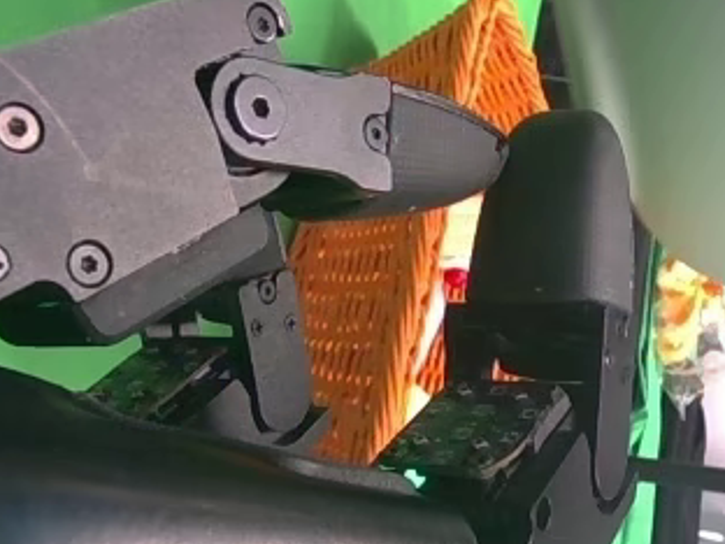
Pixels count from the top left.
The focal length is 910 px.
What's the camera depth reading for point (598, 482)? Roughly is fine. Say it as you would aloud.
five inches
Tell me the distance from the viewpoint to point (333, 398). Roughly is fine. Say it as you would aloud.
fourteen inches
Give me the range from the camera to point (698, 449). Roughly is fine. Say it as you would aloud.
fifty inches
